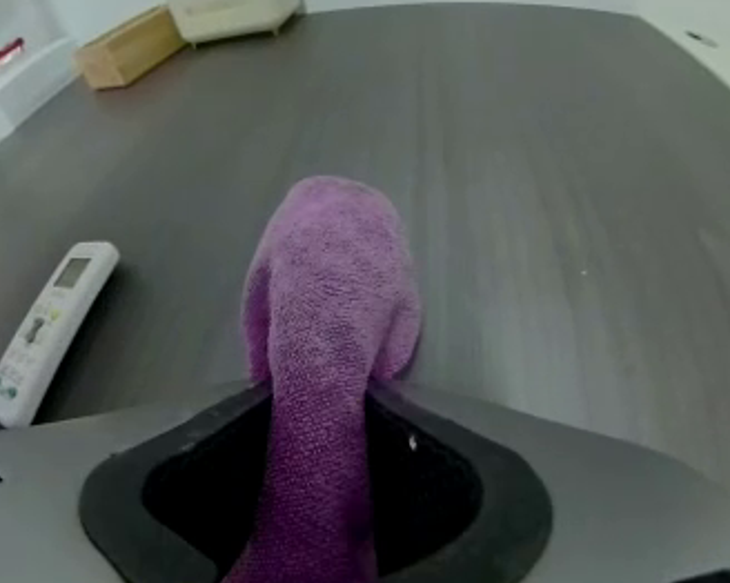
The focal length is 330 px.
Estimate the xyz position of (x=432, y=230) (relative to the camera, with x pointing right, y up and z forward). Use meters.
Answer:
(0.042, 0.036, 0.203)

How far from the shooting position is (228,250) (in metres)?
0.206

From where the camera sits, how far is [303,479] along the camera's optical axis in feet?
0.306

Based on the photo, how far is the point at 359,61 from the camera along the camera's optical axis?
339mm

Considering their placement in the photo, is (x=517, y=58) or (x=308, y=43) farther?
(x=308, y=43)

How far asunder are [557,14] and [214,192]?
0.594m

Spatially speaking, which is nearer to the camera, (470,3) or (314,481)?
(314,481)

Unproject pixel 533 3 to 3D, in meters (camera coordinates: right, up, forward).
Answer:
(0.319, 0.476, 0.429)

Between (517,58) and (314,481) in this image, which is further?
(517,58)

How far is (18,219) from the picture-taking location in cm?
24.6

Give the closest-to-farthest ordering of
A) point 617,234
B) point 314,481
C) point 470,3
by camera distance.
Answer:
point 314,481 → point 617,234 → point 470,3

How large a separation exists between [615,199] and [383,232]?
0.187 m

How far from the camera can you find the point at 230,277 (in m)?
0.195

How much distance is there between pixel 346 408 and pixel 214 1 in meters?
0.592

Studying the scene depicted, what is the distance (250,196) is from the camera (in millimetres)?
230

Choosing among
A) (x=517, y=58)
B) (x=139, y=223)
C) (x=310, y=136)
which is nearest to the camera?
(x=139, y=223)

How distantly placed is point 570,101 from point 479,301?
0.241 m

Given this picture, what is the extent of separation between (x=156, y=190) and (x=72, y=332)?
5.66 inches

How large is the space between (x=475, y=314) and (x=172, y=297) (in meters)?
0.175

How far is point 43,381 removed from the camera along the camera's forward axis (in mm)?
143

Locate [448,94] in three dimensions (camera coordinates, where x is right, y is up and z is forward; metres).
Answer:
(0.085, 0.182, 0.282)

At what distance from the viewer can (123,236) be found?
0.219m

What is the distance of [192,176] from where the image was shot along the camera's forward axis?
0.250 meters
